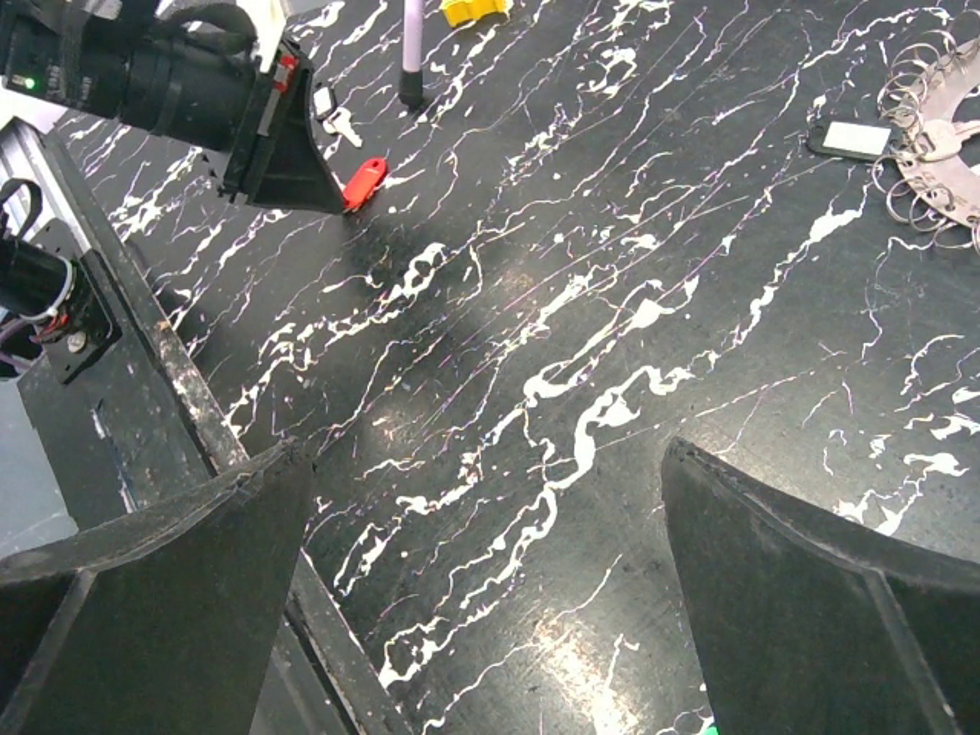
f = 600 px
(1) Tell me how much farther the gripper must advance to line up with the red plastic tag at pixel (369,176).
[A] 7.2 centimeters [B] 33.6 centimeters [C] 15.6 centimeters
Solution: [B]
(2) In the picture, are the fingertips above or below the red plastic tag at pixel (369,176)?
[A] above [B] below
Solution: [B]
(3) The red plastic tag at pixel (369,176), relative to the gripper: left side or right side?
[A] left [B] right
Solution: [A]
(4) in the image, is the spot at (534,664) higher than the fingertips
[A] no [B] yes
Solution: [A]
